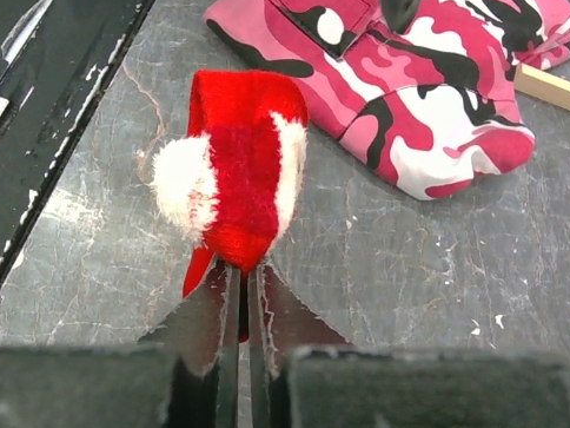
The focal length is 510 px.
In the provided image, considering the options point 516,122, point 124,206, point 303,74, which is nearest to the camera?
point 124,206

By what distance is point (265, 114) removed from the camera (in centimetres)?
14.0

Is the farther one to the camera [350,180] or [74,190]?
[350,180]

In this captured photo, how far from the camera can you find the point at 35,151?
336 mm

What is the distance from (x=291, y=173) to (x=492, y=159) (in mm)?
308

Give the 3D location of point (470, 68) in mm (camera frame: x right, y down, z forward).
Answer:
(159, -125, 444)

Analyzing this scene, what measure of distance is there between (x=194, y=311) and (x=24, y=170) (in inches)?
11.41

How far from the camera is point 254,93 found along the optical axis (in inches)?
5.59

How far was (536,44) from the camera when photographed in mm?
491

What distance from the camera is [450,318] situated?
40.2cm

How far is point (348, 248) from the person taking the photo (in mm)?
393

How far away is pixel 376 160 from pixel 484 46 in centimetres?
15.3

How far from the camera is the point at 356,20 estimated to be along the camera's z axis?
0.42 meters

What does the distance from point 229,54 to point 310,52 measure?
0.218 feet

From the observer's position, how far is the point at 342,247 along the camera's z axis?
0.39 meters

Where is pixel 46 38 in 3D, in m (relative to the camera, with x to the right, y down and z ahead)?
(-0.178, -0.131, 0.363)

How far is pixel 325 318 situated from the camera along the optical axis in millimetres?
369

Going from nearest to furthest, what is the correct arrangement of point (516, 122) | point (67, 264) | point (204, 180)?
1. point (204, 180)
2. point (67, 264)
3. point (516, 122)

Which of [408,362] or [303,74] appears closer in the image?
[408,362]

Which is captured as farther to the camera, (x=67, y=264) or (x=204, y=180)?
(x=67, y=264)

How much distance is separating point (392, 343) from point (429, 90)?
0.21 meters

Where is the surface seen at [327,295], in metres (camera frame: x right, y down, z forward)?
(0.030, 0.059, 0.375)

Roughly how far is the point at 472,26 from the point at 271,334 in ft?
1.46
